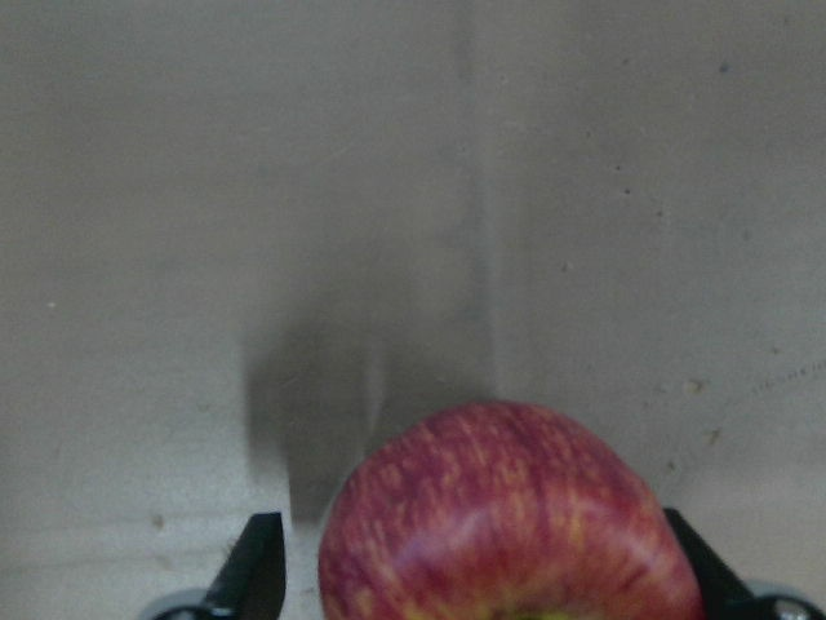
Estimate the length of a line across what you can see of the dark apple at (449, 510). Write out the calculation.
Real size ≈ 6.3 cm
Endpoints: (332, 510), (661, 510)
Size in the image = 661 − 332 = 329 px
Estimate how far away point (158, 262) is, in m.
0.145
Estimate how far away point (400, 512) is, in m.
0.105
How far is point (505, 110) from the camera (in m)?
0.143
